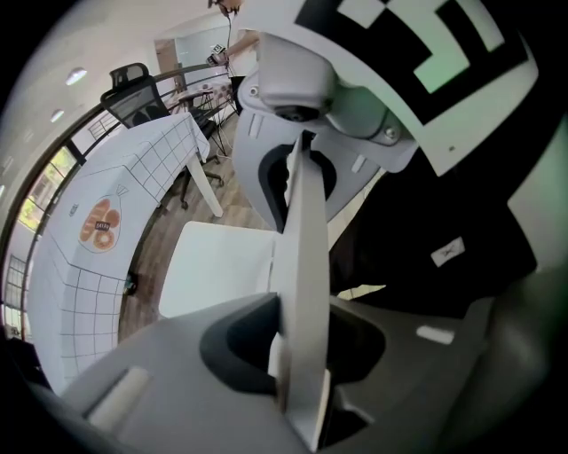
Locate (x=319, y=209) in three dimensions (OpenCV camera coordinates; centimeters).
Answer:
(2.2, -1.1, 8.7)

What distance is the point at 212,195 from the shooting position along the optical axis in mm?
813

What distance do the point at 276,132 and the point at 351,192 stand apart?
0.06 m

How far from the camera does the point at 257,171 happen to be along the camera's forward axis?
87mm

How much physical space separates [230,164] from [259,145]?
1.42 metres

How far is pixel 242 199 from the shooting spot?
108.1 cm

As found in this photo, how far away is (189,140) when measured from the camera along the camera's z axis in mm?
449

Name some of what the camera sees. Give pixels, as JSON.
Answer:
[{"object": "backrest", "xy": [307, 258]}, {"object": "seat", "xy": [217, 265]}]

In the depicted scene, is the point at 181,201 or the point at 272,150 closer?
the point at 272,150

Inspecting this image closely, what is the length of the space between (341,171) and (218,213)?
3.377 feet

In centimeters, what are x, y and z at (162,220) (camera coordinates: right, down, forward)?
(-111.6, -5.4, 95.0)

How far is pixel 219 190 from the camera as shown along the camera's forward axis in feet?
3.60

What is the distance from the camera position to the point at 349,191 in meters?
0.09

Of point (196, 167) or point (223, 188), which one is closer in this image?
point (196, 167)

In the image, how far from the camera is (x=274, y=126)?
64mm

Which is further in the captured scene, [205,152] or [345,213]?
[345,213]

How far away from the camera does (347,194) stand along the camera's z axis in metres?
0.09
